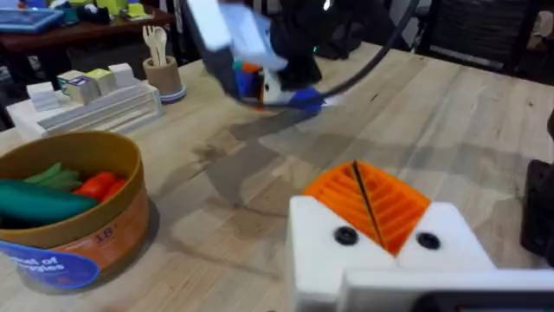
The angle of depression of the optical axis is 37°.
